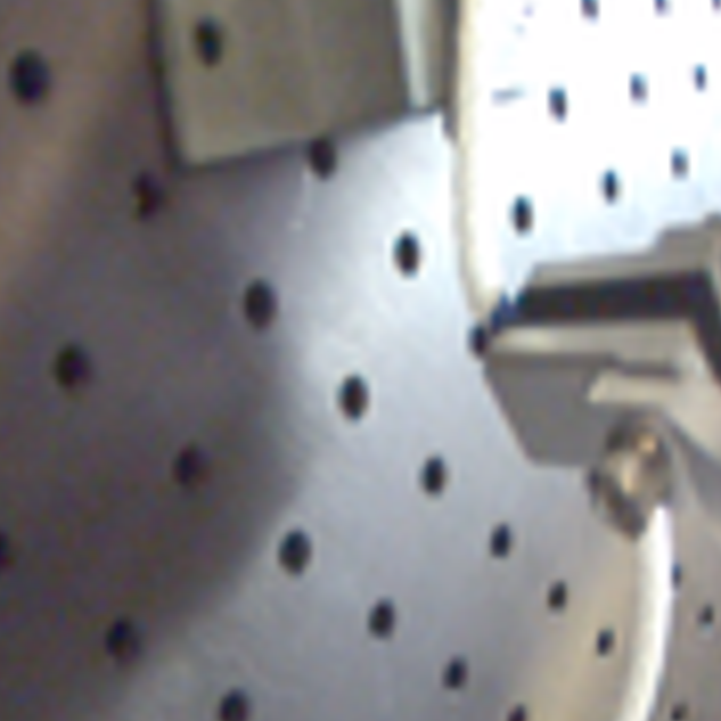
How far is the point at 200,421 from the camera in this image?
144mm

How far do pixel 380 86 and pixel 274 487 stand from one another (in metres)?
0.056

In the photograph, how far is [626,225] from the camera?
217 millimetres

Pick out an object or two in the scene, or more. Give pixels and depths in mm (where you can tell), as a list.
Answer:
- fixture [299, 36]: 149 mm
- cable [479, 118]

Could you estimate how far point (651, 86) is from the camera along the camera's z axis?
223 mm

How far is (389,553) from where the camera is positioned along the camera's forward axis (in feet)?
0.561

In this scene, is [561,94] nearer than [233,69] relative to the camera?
No

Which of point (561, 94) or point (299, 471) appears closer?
point (299, 471)

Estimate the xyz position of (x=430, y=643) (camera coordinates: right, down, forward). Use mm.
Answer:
(15, 45, 179)

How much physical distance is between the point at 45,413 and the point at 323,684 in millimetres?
68

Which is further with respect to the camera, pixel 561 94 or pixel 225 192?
pixel 561 94

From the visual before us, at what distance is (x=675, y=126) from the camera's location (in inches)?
9.10

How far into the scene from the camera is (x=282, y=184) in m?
0.152

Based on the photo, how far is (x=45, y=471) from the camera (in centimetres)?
12.7

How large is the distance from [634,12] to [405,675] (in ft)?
0.468

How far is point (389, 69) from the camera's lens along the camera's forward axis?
136 mm

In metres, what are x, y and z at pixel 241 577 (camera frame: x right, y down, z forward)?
(-0.021, 0.029, 0.150)

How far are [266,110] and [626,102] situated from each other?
113mm
